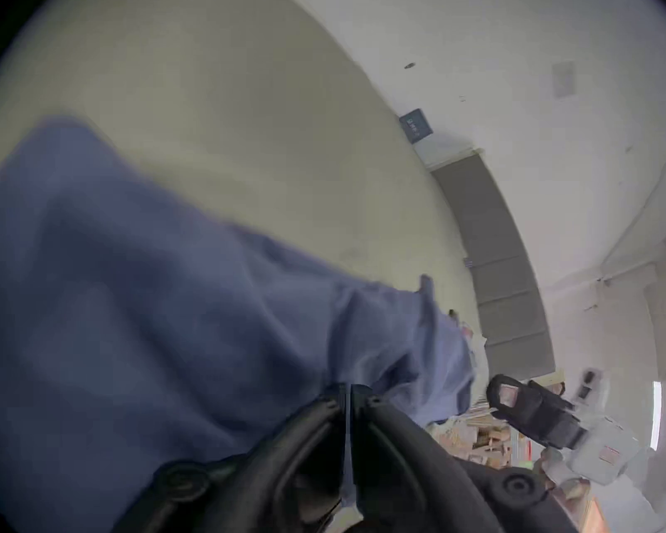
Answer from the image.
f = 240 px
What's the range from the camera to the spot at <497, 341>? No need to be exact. 70 centimetres
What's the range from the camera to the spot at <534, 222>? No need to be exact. 163 centimetres
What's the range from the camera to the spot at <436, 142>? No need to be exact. 109 centimetres
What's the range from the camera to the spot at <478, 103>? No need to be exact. 84 centimetres
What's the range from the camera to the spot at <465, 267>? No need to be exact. 82 centimetres
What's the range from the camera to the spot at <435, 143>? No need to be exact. 110 centimetres
